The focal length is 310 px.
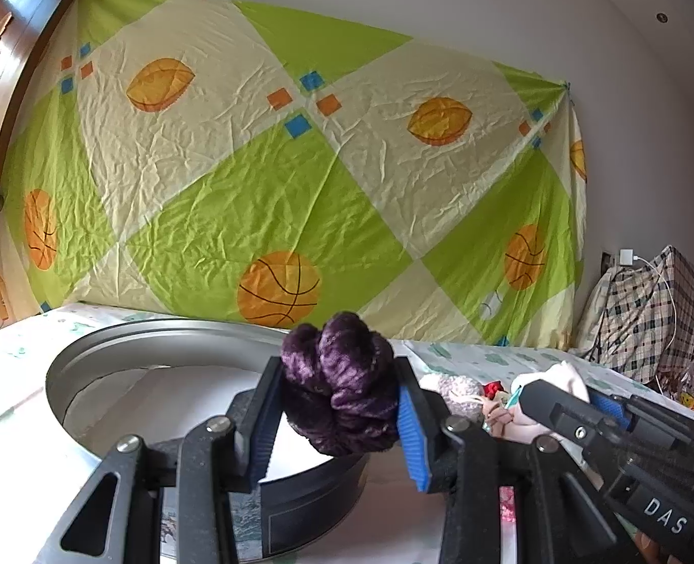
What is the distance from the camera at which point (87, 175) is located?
1.363 ft

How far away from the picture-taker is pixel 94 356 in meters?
0.212

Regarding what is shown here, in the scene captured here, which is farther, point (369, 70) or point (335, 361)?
point (369, 70)

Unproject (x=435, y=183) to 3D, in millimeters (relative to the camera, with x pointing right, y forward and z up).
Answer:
(173, 564, 192)

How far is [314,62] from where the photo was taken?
48.1 cm

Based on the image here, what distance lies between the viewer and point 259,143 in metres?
0.486

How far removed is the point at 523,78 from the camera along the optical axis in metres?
0.581

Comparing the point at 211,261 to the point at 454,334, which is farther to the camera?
the point at 454,334

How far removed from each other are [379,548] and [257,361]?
257 millimetres

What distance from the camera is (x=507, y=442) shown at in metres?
0.073

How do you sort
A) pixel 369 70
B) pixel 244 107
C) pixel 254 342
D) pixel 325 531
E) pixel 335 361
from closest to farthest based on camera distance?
1. pixel 335 361
2. pixel 325 531
3. pixel 254 342
4. pixel 244 107
5. pixel 369 70

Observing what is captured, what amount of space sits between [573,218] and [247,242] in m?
0.780

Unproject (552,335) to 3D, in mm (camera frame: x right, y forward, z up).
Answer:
(533, 669, -135)

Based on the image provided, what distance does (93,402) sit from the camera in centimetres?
18.9

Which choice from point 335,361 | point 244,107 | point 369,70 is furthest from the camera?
point 369,70

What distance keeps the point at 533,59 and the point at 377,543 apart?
41.47 inches

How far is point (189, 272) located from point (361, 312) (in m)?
0.330

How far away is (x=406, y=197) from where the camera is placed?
55.5 cm

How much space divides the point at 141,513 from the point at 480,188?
26.73 inches

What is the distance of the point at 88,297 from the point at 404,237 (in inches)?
25.44

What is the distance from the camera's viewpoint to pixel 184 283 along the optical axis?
0.501 meters

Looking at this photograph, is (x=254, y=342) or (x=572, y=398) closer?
(x=572, y=398)

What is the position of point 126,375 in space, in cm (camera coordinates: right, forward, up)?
(-23.0, 25.4, -9.8)
